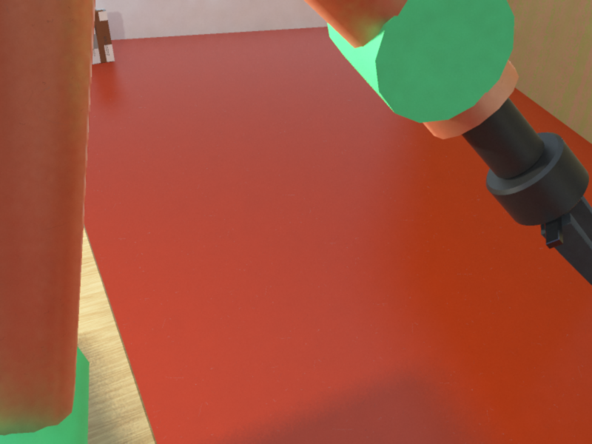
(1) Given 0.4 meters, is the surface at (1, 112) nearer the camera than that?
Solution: yes
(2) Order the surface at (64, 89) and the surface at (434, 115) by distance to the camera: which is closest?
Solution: surface at (64, 89)
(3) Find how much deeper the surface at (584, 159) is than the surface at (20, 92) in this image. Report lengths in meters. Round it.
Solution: 2.26
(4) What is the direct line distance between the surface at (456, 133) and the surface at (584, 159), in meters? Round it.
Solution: 2.39
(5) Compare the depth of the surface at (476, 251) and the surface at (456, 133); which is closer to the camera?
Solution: surface at (456, 133)
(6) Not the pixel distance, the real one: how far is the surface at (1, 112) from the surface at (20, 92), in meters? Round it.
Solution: 0.01
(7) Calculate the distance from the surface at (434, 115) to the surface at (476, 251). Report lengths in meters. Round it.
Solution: 1.69
